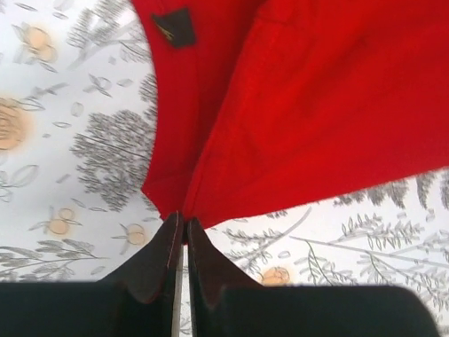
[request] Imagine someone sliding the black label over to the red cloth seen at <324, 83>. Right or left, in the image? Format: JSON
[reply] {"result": "right"}
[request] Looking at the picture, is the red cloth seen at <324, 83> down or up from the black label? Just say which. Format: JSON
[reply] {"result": "down"}
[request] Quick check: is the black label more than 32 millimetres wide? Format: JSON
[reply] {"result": false}
